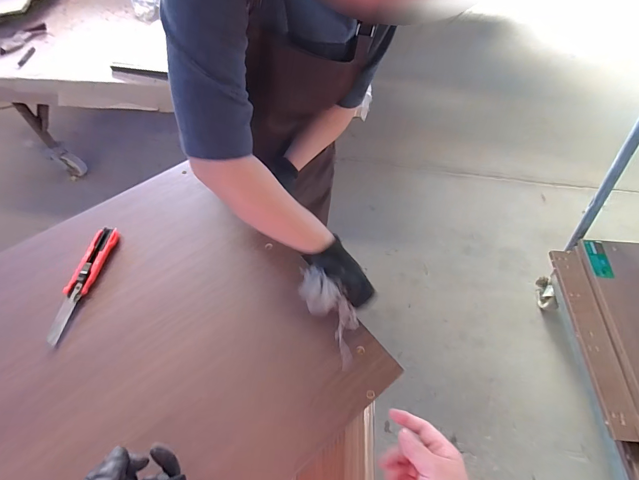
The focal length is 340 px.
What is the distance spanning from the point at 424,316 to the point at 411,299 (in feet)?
0.276

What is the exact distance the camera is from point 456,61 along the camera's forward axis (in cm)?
235.4

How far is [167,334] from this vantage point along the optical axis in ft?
1.693

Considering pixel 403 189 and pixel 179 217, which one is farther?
pixel 403 189

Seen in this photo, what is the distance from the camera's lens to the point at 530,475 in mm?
1042

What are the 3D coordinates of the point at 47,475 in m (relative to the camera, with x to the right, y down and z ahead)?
(-0.347, 0.301, 0.425)

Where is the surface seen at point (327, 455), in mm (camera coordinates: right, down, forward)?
(12, 324, 495)

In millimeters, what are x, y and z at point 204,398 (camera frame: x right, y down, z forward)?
(-164, 226, 475)

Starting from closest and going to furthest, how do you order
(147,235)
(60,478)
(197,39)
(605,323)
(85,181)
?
1. (197,39)
2. (60,478)
3. (147,235)
4. (605,323)
5. (85,181)

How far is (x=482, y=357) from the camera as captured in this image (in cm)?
127.5

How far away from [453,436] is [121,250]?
1.142 m

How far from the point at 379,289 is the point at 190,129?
108.6 cm

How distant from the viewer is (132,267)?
578 mm

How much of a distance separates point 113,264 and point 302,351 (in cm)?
35.4

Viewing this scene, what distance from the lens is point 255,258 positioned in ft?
1.918

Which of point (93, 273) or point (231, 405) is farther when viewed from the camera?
point (93, 273)

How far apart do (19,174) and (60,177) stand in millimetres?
201

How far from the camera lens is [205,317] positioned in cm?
53.2

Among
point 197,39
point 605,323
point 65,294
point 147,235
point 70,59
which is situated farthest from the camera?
point 70,59

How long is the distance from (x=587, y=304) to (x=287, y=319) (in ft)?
3.192

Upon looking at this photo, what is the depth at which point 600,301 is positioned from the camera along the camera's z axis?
3.183 feet

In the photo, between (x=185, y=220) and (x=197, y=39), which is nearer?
(x=197, y=39)

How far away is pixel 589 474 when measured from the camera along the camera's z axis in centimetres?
98.1
